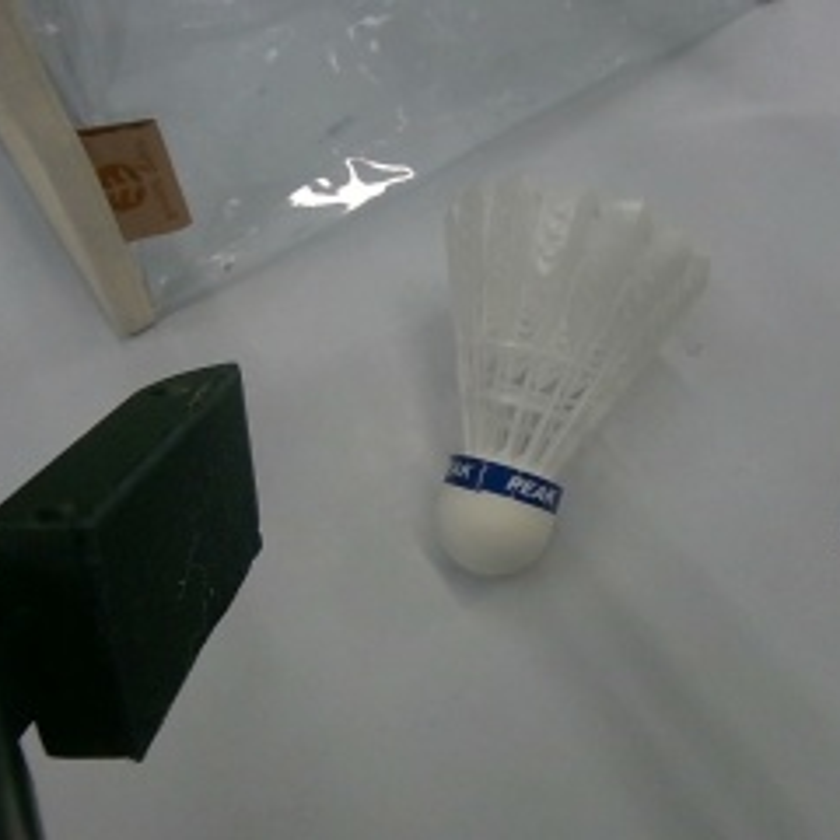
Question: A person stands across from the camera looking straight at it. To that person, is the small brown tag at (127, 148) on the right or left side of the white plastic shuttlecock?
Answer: right

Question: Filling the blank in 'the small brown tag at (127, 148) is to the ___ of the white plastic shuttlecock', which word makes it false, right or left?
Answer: right

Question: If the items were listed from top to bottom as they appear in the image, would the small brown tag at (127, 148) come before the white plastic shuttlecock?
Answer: yes

